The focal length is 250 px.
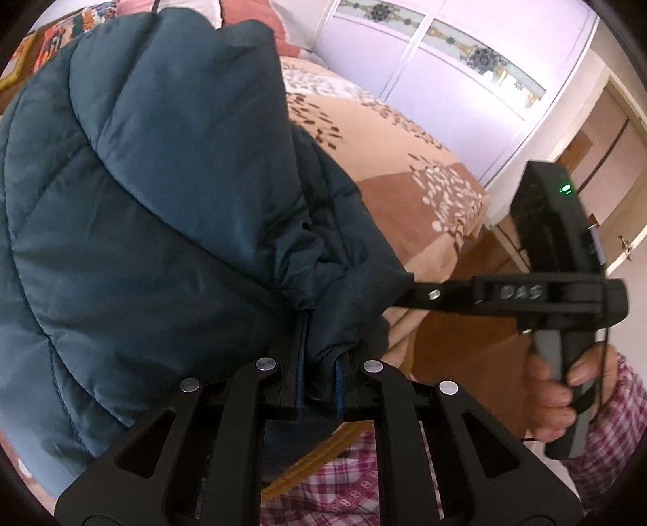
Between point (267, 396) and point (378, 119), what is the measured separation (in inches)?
28.28

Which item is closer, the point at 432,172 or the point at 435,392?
the point at 435,392

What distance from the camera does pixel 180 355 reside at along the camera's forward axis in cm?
8.5

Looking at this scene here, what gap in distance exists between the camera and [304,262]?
11.8 cm

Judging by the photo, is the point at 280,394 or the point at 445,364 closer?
the point at 280,394

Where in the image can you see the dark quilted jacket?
(154, 194)

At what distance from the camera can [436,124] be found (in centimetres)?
127.2

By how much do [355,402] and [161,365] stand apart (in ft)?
0.252

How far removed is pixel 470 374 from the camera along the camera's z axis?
993 mm

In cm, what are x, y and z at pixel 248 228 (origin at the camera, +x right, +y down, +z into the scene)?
(-3.4, -1.5, 11.3)

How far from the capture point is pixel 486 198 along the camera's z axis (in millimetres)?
694

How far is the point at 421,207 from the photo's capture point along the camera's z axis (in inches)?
14.97

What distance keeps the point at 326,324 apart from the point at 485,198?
836mm

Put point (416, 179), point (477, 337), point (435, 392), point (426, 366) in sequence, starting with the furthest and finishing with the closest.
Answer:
point (477, 337)
point (426, 366)
point (416, 179)
point (435, 392)

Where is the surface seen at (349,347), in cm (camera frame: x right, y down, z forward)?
(1.2, 3.3, 8.9)

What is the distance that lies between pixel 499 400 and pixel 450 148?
5.100 ft

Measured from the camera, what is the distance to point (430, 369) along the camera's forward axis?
0.946m

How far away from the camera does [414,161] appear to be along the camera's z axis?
0.501 metres
